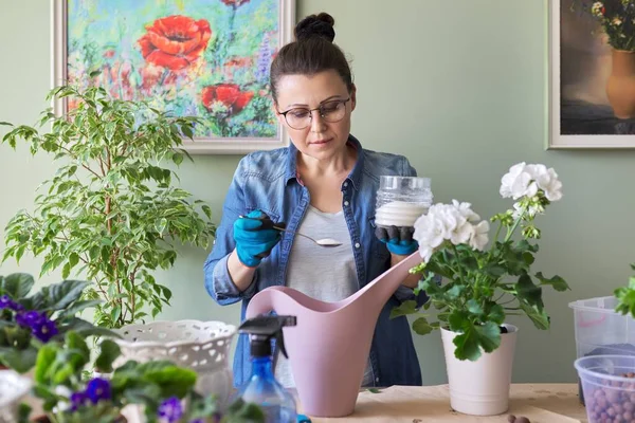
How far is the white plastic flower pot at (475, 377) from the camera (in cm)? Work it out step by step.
Opposite edges: (502, 324), (502, 413)
Actual size ≈ 14.7 cm
Size in pixels = 413 − 324 = 89 px
Focal length ≈ 650 px
Depth = focal length × actual size ÷ size in pixels = 650 × 14.7 ÷ 89 = 107.4 cm
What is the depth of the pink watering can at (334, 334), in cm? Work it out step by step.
Opposite edges: (248, 303), (422, 261)
Actual size ≈ 29.1 cm
Size in pixels = √((422 − 248)² + (303 − 261)²) = 179 px
Depth = focal length × actual size ÷ size in pixels = 650 × 29.1 ÷ 179 = 105.7 cm
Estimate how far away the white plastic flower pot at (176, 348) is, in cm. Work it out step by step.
Opposite edges: (114, 362), (229, 362)
Actual size ≈ 14.3 cm
Size in pixels = 229 − 114 = 115 px
Depth = focal length × actual size ÷ size in pixels = 650 × 14.3 ÷ 115 = 80.8 cm
